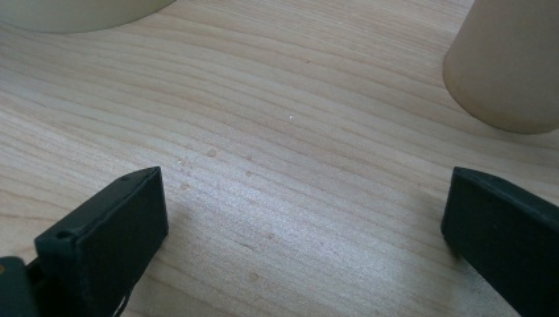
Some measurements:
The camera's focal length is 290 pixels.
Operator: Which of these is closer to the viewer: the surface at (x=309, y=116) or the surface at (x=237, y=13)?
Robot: The surface at (x=309, y=116).
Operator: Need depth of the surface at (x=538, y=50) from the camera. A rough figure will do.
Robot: 9 centimeters.
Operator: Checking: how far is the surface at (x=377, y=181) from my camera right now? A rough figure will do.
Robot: 11 centimeters.
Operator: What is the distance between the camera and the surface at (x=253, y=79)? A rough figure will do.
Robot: 13 centimeters.
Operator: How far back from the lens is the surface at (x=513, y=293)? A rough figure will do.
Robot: 6 centimeters.
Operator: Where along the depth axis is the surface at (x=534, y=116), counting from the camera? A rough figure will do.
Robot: 10 centimeters.
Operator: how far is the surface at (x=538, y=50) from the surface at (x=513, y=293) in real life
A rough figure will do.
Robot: 7 centimeters.
